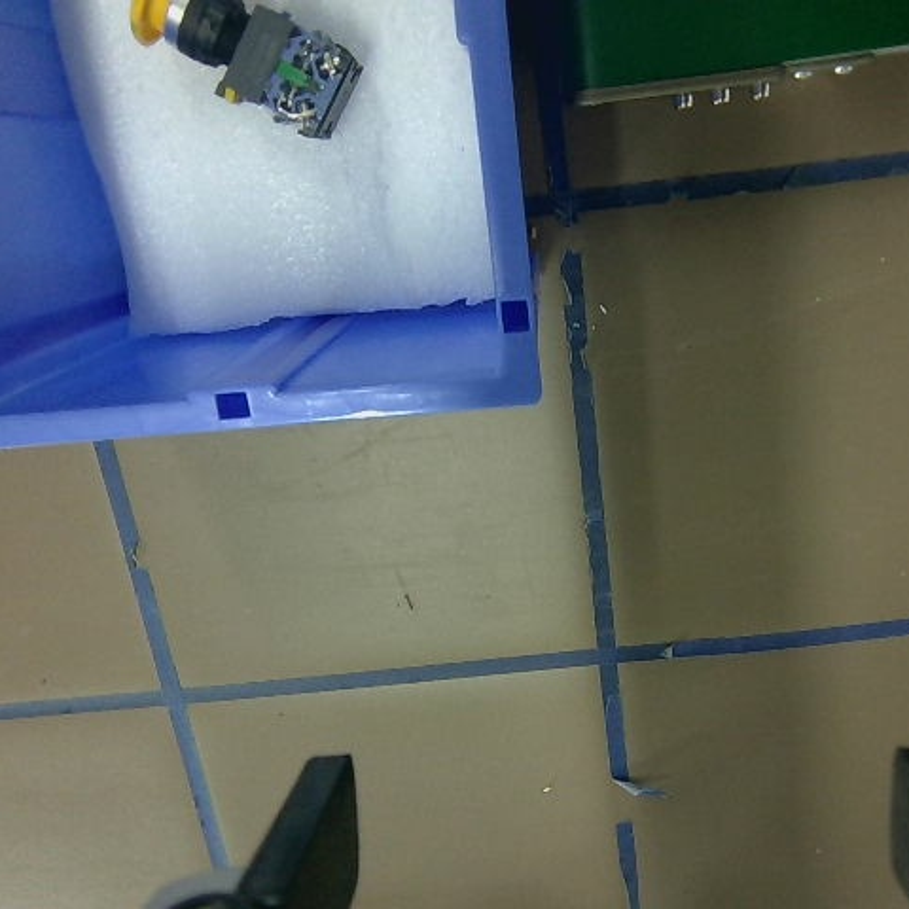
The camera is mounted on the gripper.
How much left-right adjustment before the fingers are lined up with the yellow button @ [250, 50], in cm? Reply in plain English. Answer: I need to move sideways to line up with the yellow button @ [250, 50], and the move is 13 centimetres to the left.
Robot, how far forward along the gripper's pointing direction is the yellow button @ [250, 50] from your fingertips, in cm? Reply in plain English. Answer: The along-axis distance from the fingertips to the yellow button @ [250, 50] works out to 19 centimetres.
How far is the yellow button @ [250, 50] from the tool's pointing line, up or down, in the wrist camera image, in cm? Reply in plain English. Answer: On the wrist cam picture, the yellow button @ [250, 50] is away from where the fingers aim, vertically, by 19 centimetres up.
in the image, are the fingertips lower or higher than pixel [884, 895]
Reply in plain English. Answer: In the image, the fingertips appear higher than pixel [884, 895].
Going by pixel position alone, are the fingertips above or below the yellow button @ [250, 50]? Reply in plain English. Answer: The fingertips appear below the yellow button @ [250, 50] in the image.
